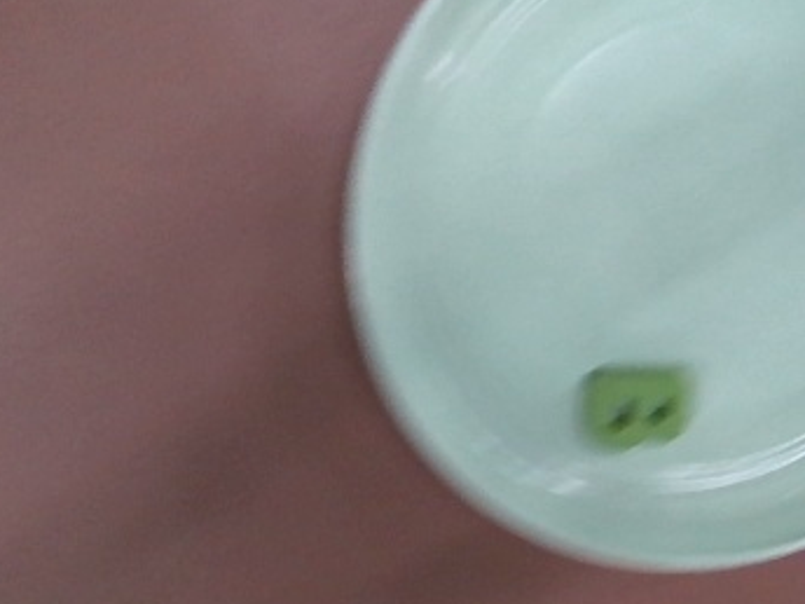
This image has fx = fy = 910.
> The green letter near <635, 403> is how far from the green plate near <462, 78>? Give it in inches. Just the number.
4.2
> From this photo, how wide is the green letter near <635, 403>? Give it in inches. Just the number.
1.3
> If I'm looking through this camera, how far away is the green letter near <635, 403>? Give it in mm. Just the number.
273
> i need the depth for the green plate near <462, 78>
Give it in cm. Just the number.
24.2
